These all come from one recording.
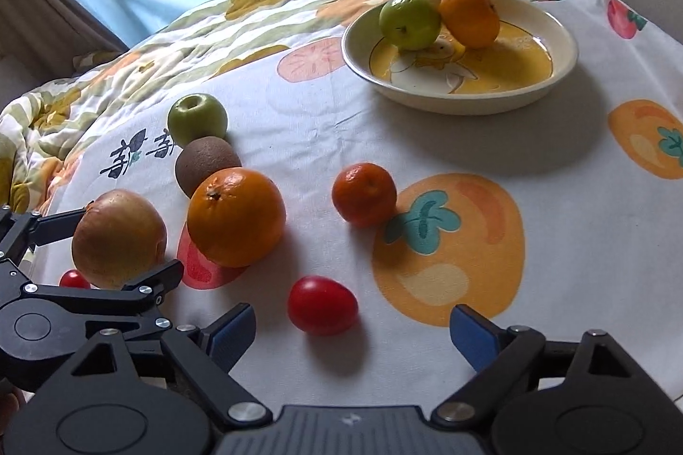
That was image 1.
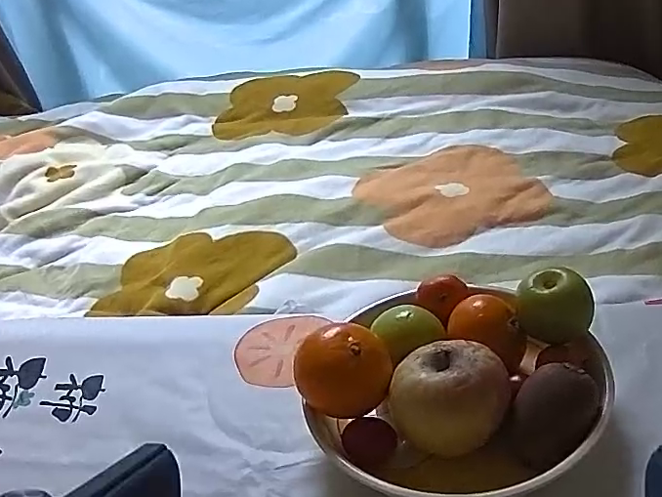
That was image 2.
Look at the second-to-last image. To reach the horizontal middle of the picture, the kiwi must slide right.
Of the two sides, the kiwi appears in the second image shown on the right.
